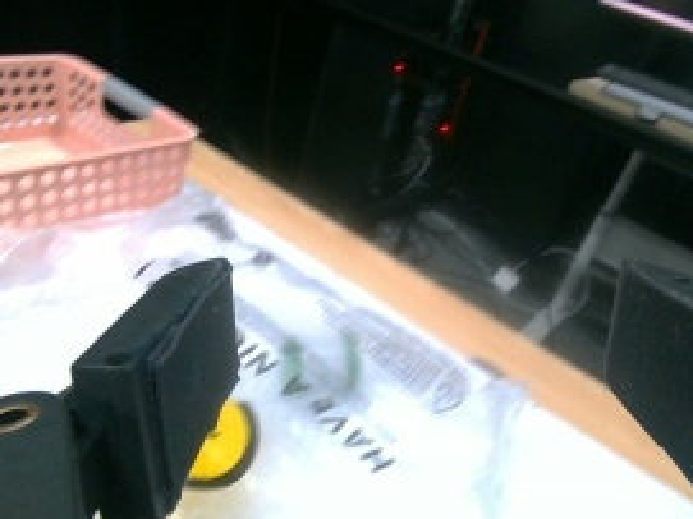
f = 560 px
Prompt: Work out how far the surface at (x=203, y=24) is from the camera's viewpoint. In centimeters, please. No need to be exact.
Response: 154

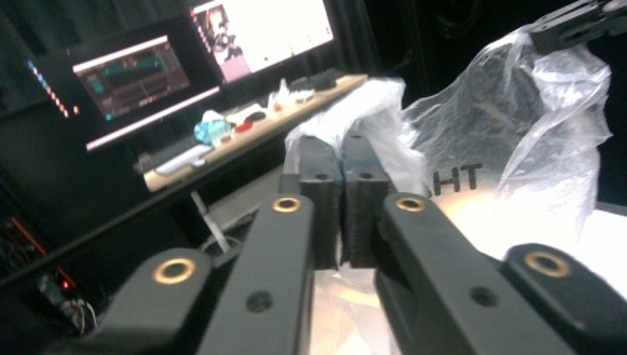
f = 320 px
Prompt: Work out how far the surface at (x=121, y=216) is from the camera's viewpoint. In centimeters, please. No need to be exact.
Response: 90

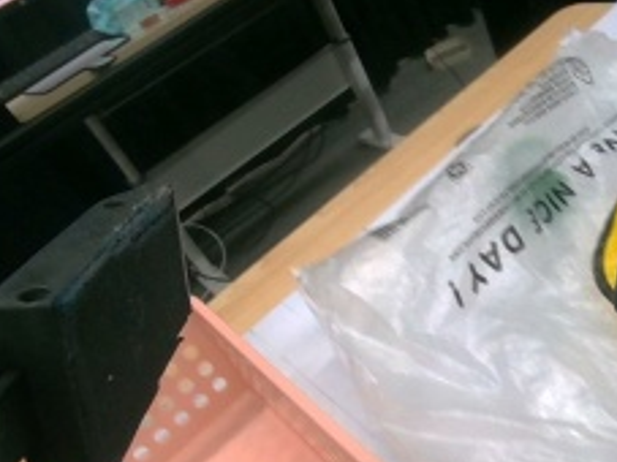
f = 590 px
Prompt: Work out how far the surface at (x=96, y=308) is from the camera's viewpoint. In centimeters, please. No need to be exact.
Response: 8

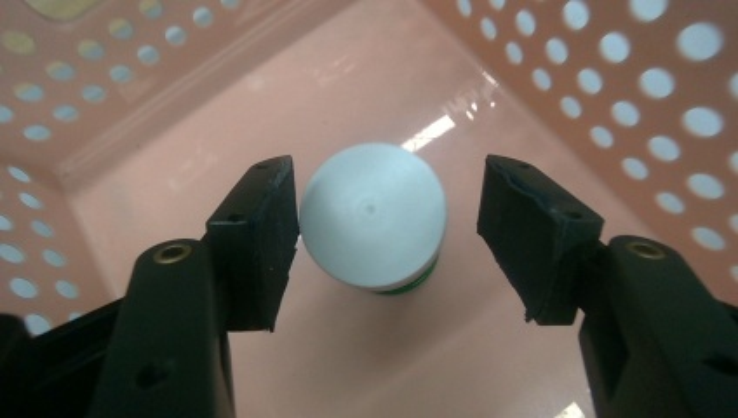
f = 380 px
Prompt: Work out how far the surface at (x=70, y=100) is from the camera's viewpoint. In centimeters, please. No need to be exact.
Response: 16

